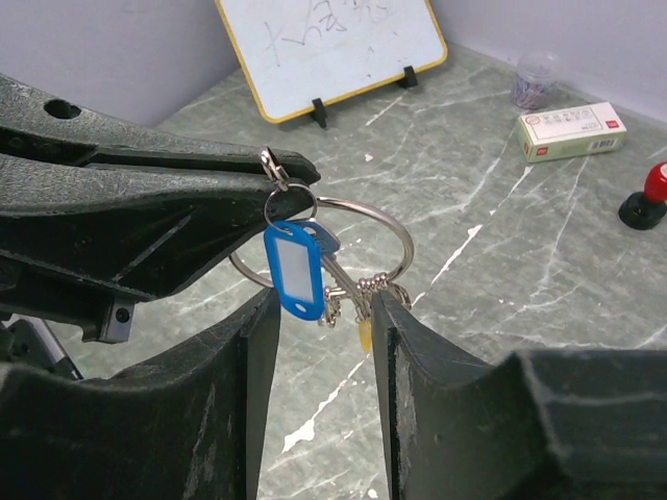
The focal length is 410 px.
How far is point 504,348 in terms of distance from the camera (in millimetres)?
406

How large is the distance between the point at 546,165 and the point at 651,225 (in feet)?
0.443

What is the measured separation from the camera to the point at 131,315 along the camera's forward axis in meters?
0.166

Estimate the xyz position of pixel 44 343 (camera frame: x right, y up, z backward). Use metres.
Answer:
(-0.332, -0.108, -0.453)

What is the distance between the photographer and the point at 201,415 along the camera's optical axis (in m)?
0.068

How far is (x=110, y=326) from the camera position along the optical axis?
157 mm

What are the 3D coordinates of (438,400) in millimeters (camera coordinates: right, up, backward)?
(15, -23, -62)

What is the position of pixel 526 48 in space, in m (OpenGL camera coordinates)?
(0.281, 0.301, -0.615)

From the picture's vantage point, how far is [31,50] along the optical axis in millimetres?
507

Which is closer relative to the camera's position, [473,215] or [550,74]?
[473,215]

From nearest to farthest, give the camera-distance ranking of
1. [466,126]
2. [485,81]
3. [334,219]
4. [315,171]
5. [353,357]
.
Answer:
[315,171], [353,357], [334,219], [466,126], [485,81]

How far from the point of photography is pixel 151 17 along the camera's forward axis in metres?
0.590

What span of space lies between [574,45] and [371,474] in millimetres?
604

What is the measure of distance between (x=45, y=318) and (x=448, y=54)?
68.2cm

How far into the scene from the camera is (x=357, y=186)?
0.539 m

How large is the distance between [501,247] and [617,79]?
31.7cm

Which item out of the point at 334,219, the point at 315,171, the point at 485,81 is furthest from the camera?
the point at 485,81

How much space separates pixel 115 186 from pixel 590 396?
128 mm

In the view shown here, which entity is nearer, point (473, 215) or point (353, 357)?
point (353, 357)

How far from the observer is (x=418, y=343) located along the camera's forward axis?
9.4cm

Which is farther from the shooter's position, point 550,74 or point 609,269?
point 550,74

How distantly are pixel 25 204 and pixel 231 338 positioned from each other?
0.073 meters

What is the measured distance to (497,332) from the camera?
1.363 feet
